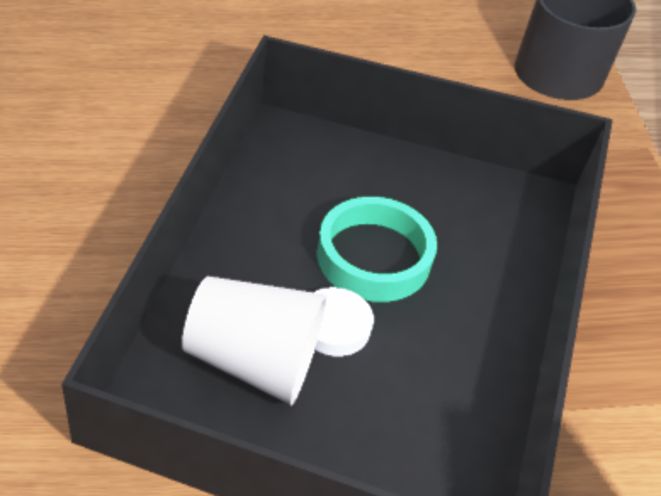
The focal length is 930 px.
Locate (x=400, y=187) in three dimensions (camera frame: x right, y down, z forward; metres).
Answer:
(0.059, -0.052, 0.834)

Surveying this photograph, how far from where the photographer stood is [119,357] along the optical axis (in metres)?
0.667

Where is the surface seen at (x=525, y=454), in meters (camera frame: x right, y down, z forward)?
(0.132, 0.142, 0.662)

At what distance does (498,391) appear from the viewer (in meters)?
0.703

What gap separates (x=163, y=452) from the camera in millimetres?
596

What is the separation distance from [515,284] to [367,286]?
12.5 cm

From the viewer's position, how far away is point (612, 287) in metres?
0.789

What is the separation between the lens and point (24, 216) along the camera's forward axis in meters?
0.763

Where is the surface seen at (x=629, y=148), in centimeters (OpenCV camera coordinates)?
(26.7, -8.9, 90.8)

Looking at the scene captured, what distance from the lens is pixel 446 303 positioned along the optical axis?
75.3 cm

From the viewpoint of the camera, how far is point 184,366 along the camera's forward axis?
68.0 cm

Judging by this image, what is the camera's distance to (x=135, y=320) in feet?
2.226

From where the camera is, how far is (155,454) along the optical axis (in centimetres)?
60.1
